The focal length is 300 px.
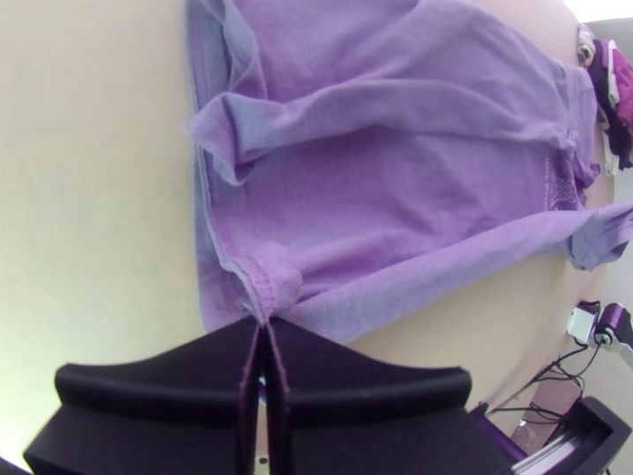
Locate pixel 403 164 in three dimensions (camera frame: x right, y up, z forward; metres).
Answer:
(0.062, 0.050, 0.201)

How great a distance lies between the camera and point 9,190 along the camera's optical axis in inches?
4.51

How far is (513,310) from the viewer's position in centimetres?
30.9

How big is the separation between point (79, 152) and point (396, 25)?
230mm

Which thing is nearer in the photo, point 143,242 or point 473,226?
point 143,242

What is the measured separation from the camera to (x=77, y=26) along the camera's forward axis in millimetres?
111

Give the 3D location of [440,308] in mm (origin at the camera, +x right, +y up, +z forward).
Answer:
(112, -61, 250)

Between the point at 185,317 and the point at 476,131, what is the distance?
0.26 metres

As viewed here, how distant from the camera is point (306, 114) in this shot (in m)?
0.16

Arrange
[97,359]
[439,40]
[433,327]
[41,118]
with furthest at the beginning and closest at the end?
[433,327] > [439,40] > [97,359] > [41,118]

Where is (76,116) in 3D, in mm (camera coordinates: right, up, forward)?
(-137, 74, 126)

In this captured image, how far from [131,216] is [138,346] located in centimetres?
8.7

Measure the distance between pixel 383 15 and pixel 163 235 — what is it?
216 millimetres

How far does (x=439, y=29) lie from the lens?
0.614 feet

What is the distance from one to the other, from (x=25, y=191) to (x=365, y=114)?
0.718ft

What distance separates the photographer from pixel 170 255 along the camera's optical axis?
0.536ft

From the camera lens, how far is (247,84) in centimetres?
15.2

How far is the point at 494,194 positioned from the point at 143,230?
0.912 ft

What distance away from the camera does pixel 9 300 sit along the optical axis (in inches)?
4.85

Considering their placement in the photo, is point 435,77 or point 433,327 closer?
point 435,77

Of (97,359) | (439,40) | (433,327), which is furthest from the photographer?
(433,327)

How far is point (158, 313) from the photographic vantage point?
16.6cm
